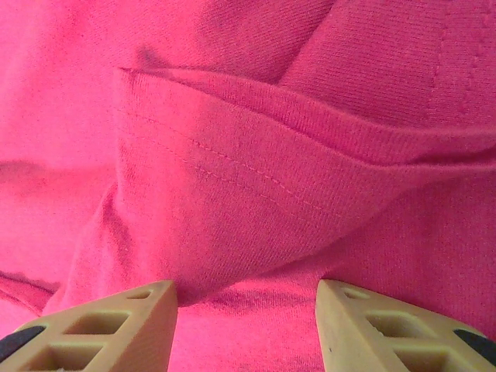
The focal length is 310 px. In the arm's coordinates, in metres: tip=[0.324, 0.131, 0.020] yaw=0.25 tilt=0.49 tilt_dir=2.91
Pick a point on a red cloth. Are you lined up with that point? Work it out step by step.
Red cloth: at (243, 151)
Going straight down, the gripper lands at: (253, 288)
Error right in the picture: about -0.001 m
Error up in the picture: about 0.045 m
Picture right, in the arm's axes = (cos(yaw), sin(yaw)) = (cos(0.25), sin(0.25)) = (0.969, 0.247)
Picture up, in the arm's axes = (-sin(yaw), cos(yaw)) = (-0.247, 0.969)
Move = error right * picture right + error up * picture up = -0.001 * (0.969, 0.247) + 0.045 * (-0.247, 0.969) = (-0.012, 0.043) m
New position = tip + move = (0.324, 0.131) + (-0.012, 0.043) = (0.312, 0.174) m
Length of the move = sqrt((-0.012)^2 + 0.043^2) = 0.045 m
Lined up (within 0.02 m)? 0.045 >= 0.02, so no
